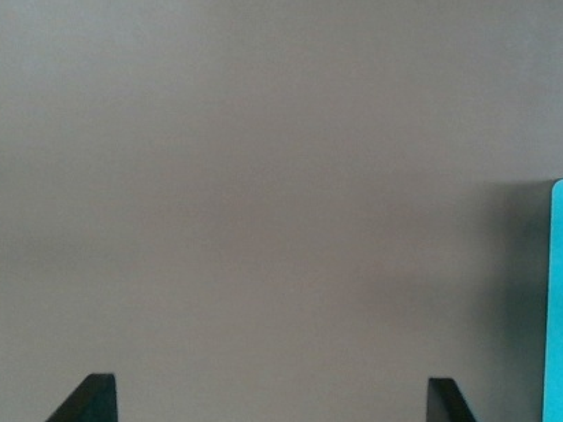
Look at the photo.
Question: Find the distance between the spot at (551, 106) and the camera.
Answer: Somewhere near 19.7 inches.

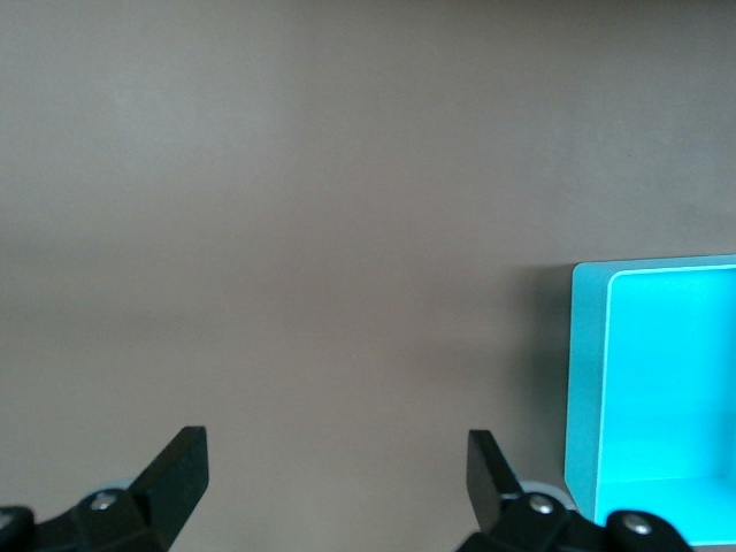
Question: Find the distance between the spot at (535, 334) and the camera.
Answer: Somewhere near 21.7 inches.

